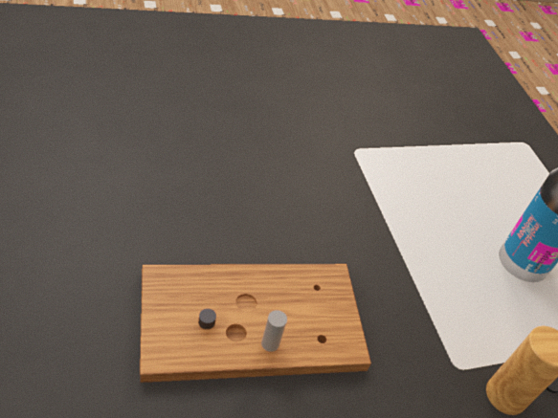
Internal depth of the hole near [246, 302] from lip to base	0.3cm
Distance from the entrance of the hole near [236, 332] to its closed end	0.7cm
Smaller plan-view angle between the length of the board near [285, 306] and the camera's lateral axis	7°
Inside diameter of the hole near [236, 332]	1.8cm
